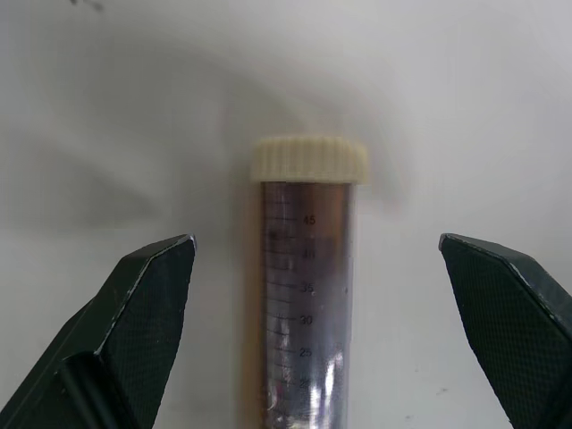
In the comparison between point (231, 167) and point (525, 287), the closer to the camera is point (525, 287).
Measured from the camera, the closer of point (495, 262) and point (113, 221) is point (495, 262).
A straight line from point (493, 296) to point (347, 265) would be 43 mm long.
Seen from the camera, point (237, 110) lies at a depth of 115 mm.
